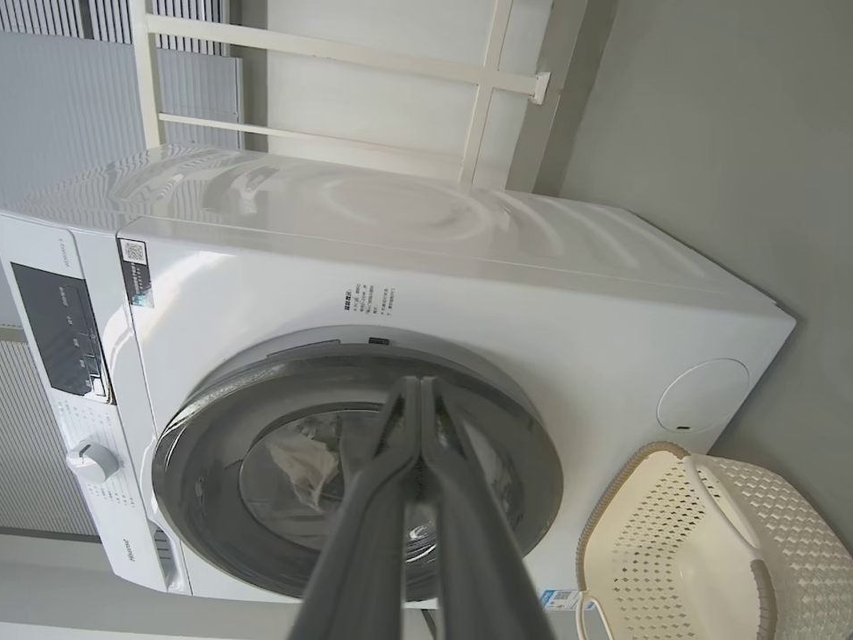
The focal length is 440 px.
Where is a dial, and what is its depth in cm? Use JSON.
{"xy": [92, 461], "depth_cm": 49.5}
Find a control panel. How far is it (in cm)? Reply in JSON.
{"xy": [55, 330], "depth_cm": 42.6}
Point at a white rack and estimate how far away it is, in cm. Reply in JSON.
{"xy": [348, 52], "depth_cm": 95.7}
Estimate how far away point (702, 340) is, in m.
0.434
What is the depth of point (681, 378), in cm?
45.6
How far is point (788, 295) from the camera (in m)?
0.460
